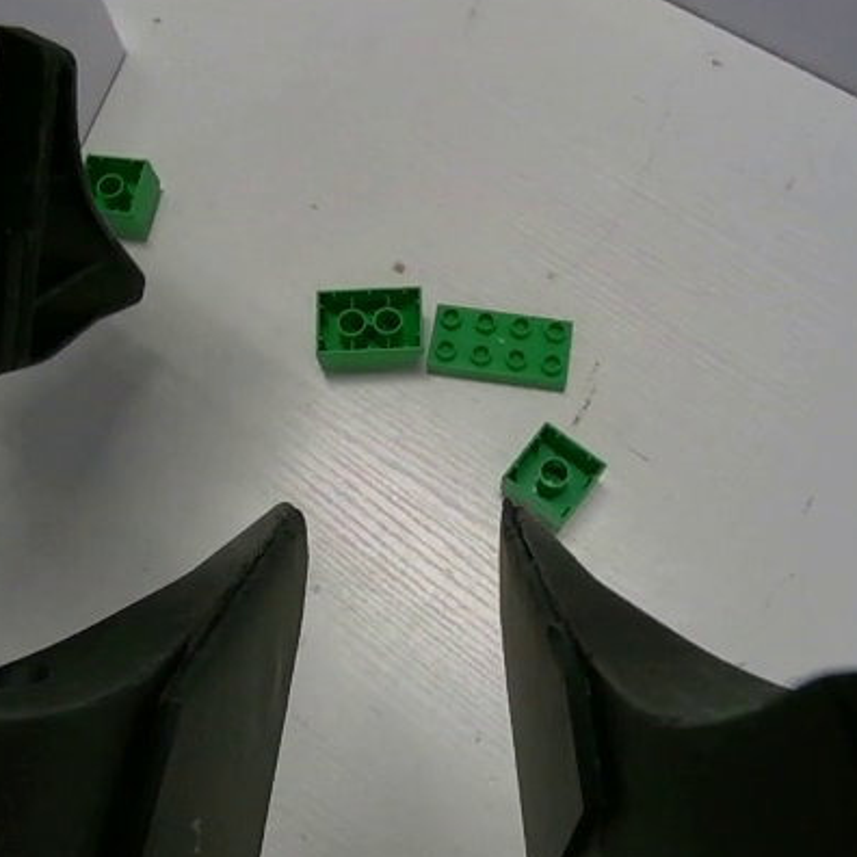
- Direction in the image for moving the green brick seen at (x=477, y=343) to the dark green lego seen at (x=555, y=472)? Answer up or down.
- down
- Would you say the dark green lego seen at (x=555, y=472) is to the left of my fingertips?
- no
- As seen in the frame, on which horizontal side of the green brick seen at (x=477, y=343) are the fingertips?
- left
